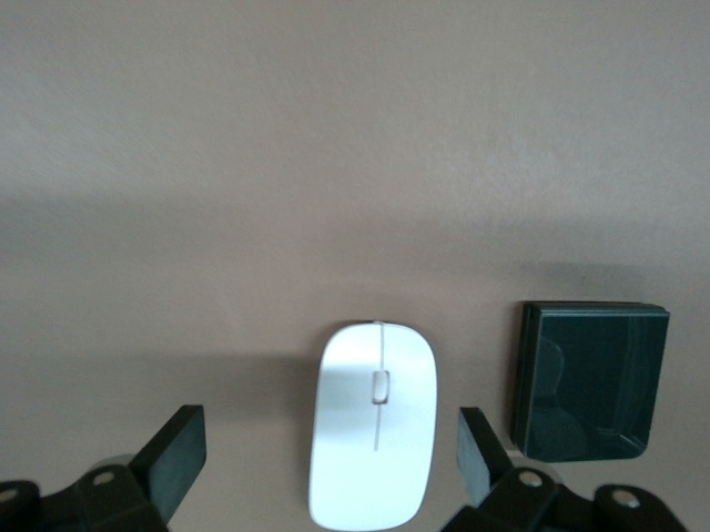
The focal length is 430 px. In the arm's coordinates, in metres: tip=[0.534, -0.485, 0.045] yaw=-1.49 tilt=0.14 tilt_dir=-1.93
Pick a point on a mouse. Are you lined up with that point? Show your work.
Mouse: at (374, 438)
Where the gripper would land: (327, 404)
Gap right in the picture ≈ 0.020 m
Gap up in the picture ≈ -0.017 m
Picture right, in the arm's axes = (cos(yaw), sin(yaw)) = (cos(-1.49), sin(-1.49)) = (0.081, -0.997)
Picture up, in the arm's axes = (-sin(yaw), cos(yaw)) = (0.997, 0.081)
Move = gap right × picture right + gap up × picture up = 0.020 × (0.081, -0.997) + (-0.017) × (0.997, 0.081) = (-0.015, -0.021) m
Goal = tip + move = (0.534, -0.485) + (-0.015, -0.021) = (0.519, -0.506) m
Distance to move = √((-0.015)² + (-0.021)²) = 0.026 m
Lined up (within 0.02 m)? 0.026 ≥ 0.02, so no
